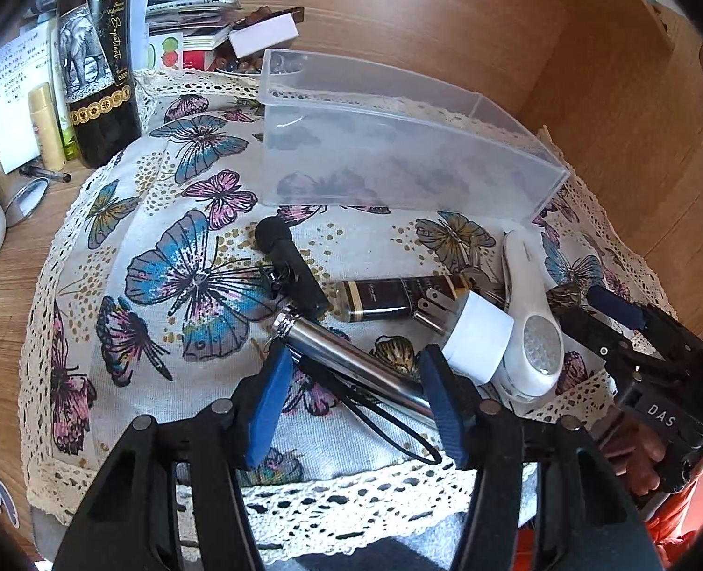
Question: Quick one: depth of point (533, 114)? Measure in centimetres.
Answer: That's 37.9 centimetres.

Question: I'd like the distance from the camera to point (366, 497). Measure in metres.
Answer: It's roughly 0.095 metres from the lens.

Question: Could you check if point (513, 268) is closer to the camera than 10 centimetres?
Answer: no

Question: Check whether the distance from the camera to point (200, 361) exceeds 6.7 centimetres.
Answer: yes

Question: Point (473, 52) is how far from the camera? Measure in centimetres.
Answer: It's 31.0 centimetres away.

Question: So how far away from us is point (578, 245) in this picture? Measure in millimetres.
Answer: It's about 247 millimetres away.

